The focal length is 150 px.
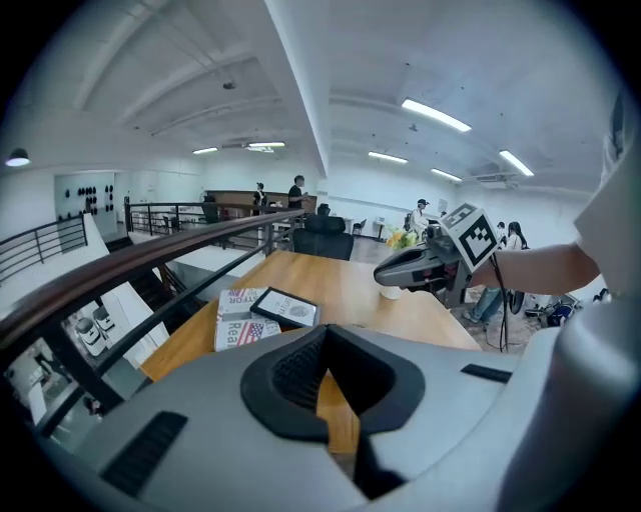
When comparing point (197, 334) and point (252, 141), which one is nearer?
point (197, 334)

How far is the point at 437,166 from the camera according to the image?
433.8 centimetres

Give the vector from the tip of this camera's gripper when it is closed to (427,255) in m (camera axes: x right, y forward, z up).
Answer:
(0.151, 0.091, 0.051)

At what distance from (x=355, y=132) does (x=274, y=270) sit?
16.523 feet

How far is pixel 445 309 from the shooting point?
0.60 meters

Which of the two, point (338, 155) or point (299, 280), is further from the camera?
point (338, 155)

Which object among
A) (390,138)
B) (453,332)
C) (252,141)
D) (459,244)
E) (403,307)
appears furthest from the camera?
(252,141)

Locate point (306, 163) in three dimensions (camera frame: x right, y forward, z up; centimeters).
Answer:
(-56.7, 529.5, 348.0)

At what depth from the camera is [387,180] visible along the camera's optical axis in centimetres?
521.8

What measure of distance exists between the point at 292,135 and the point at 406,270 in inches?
229.59

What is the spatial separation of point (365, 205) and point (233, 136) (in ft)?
18.10

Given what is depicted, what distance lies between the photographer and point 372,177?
5.24 meters

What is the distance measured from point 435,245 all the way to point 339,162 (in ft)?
19.85

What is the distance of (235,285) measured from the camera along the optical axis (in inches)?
22.98

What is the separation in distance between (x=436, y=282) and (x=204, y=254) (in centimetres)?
366.9

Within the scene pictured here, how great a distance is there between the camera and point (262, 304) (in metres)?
0.43

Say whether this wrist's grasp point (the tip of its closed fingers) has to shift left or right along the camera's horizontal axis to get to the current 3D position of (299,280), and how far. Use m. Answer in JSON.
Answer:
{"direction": "left", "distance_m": 0.115}

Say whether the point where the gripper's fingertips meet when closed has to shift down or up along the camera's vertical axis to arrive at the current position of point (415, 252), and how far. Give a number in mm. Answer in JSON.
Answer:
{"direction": "up", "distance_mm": 56}

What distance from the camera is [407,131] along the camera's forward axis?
3157mm

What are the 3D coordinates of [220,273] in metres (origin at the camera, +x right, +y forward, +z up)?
(-0.500, 0.666, -0.098)

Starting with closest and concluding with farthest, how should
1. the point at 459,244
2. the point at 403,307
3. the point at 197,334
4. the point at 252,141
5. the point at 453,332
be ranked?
the point at 459,244 → the point at 197,334 → the point at 453,332 → the point at 403,307 → the point at 252,141

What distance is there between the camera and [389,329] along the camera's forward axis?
473mm

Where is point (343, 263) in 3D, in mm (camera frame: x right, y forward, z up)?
(148, 1042, -68)

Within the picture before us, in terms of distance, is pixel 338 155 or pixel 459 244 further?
pixel 338 155

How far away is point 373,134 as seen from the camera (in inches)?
148.53

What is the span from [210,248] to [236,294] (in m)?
3.17

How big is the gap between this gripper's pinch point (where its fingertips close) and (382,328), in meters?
0.47
